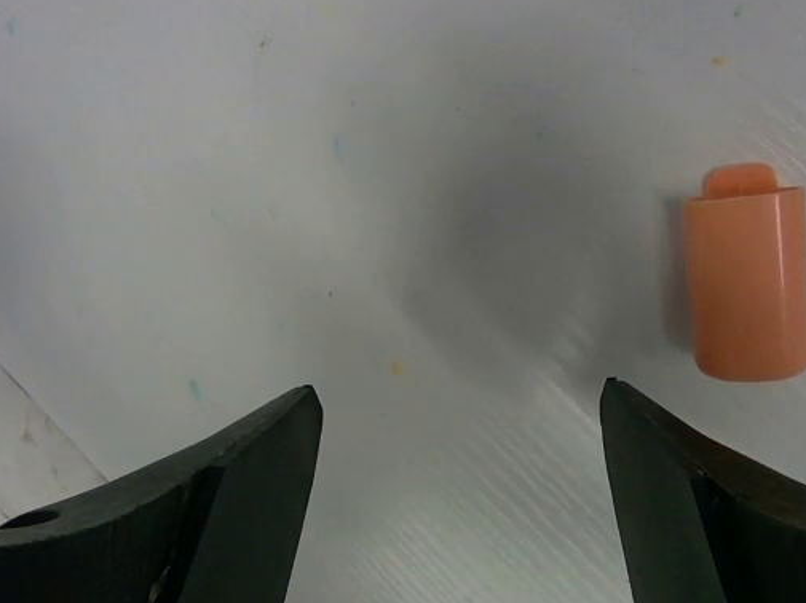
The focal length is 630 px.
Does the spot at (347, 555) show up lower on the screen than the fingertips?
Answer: yes
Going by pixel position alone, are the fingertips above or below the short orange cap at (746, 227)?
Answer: below
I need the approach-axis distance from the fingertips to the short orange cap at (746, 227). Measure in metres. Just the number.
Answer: 0.019
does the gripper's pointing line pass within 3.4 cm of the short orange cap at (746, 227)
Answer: no
